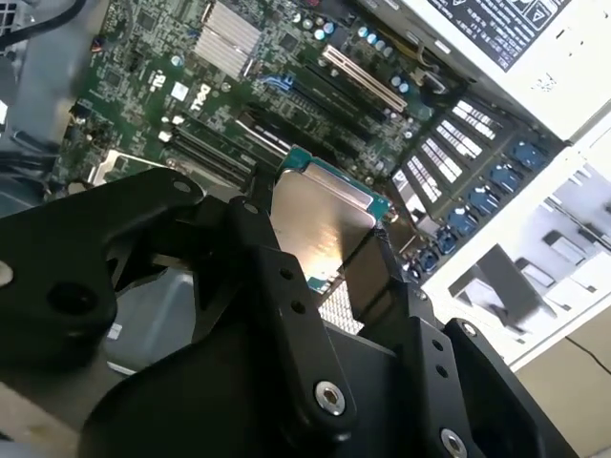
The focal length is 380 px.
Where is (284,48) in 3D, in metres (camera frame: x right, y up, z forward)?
(-0.018, 0.154, 0.321)

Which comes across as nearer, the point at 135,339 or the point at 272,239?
the point at 272,239

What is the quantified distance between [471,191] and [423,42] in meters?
0.11

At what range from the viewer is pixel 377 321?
0.388 feet

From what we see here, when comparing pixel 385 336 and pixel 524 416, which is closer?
pixel 524 416

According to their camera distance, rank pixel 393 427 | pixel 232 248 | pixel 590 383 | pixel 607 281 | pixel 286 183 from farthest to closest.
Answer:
pixel 590 383 > pixel 607 281 > pixel 286 183 > pixel 232 248 > pixel 393 427

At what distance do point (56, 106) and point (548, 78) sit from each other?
40.2 centimetres

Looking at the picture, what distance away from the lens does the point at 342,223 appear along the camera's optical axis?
5.81 inches

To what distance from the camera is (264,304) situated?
7.6 cm

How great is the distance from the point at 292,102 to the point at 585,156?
228mm

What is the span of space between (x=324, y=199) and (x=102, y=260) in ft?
0.28

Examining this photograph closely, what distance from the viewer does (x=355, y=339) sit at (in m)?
0.09

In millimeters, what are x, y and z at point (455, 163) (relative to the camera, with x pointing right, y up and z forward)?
(118, 51, 294)

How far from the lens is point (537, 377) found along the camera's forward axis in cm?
188.5

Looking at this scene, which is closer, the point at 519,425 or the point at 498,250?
the point at 519,425

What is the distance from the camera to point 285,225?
147 mm

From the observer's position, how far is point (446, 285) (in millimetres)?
264

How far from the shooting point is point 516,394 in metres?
0.09

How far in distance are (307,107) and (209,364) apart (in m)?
0.31

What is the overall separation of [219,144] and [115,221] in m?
0.30

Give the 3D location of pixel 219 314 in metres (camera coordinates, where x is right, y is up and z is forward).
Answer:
(-0.021, -0.021, 0.092)

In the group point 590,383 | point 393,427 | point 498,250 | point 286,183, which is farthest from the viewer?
point 590,383

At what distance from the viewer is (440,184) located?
0.30m
